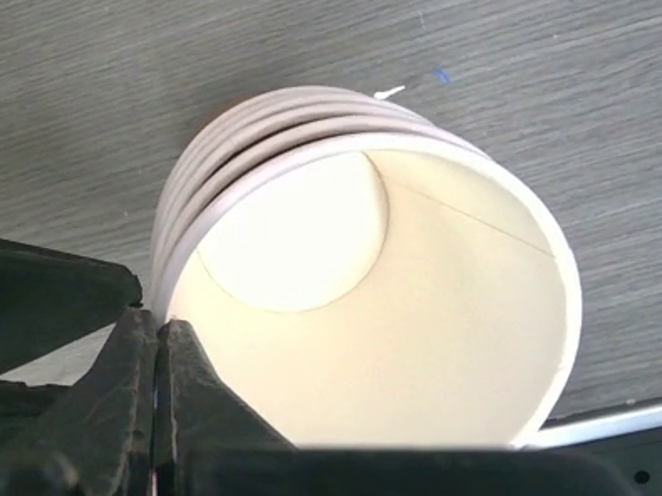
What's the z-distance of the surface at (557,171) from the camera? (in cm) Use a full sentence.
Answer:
The camera is separated from the surface at (557,171) by 31.7 centimetres.
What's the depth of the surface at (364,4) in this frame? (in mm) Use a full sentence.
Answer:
The surface at (364,4) appears at a camera distance of 293 millimetres.
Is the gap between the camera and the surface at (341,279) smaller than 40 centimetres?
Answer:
Yes
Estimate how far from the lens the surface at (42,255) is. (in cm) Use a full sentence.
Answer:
In camera coordinates, the surface at (42,255) has a depth of 18.2 centimetres.
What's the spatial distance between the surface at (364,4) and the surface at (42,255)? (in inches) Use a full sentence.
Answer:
The estimated distance from the surface at (42,255) to the surface at (364,4) is 6.8 inches.
